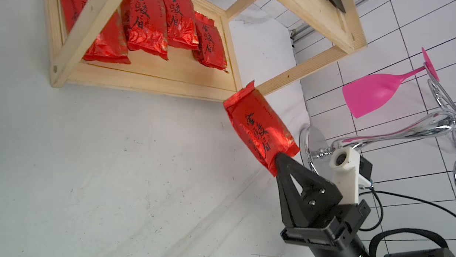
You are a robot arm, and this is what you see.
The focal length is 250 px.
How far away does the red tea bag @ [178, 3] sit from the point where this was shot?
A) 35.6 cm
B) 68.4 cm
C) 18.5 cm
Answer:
A
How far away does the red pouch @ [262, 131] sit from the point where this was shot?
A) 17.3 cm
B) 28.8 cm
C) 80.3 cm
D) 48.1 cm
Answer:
B
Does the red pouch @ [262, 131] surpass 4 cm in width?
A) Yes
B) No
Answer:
A
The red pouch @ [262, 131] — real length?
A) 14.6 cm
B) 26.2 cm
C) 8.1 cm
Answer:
C
